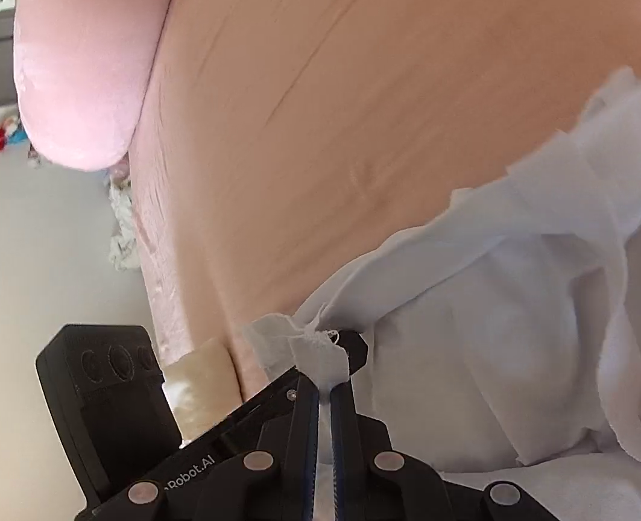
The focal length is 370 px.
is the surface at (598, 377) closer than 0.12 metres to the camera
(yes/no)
Yes
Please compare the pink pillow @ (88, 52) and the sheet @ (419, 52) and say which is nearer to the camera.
The sheet
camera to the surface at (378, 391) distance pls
0.165 metres
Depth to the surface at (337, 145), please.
0.210 metres
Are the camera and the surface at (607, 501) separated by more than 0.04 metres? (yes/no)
Yes
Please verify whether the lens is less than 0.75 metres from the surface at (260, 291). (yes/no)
Yes
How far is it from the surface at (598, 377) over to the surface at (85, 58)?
0.922 metres
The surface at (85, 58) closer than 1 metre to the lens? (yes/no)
Yes
